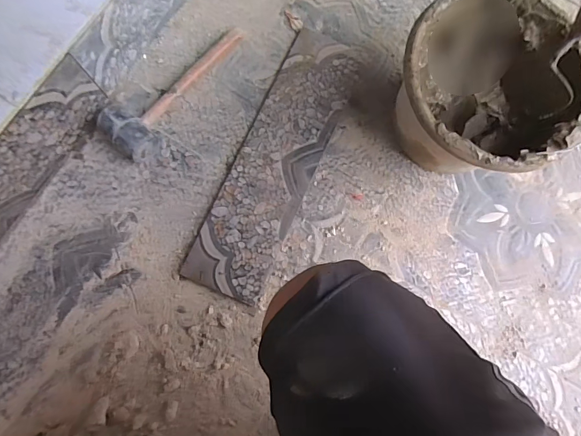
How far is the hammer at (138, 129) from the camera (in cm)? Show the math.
Opposite edges: (96, 127), (242, 37)
Actual size parallel to the image plane ≈ 29.0 cm
Size in pixels = √((242 - 96)² + (127 - 37)²) = 172 px
Focal length ≈ 370 px
Distance = focal length · actual size / size in pixels = 370 · 29.0 / 172 = 62.4 cm
